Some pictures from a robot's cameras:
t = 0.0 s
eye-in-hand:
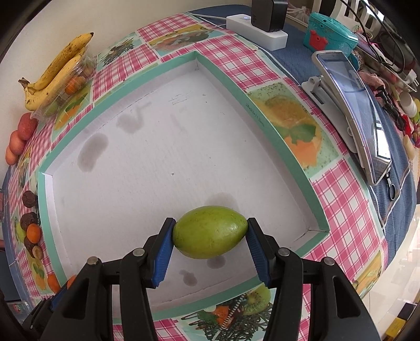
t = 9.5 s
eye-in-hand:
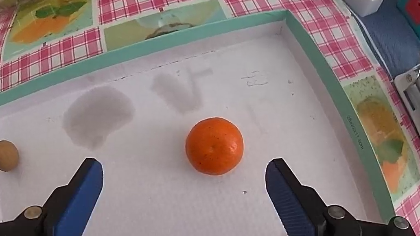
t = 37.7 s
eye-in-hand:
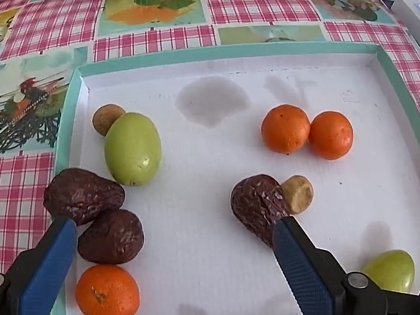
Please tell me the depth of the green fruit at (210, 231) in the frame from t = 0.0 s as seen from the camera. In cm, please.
9.4

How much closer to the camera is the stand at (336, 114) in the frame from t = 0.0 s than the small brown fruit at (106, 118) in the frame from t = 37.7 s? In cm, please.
7.9

